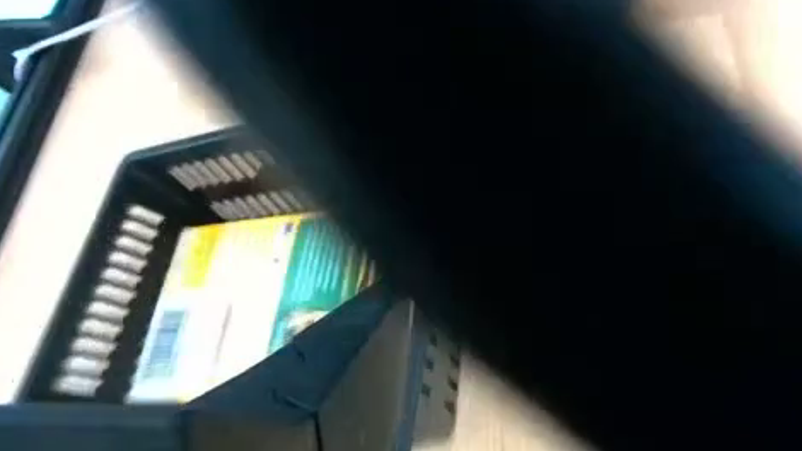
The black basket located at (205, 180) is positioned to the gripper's left.
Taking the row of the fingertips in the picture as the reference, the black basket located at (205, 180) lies above it.
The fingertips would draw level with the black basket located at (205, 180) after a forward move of 138 mm.
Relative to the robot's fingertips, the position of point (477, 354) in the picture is lower.
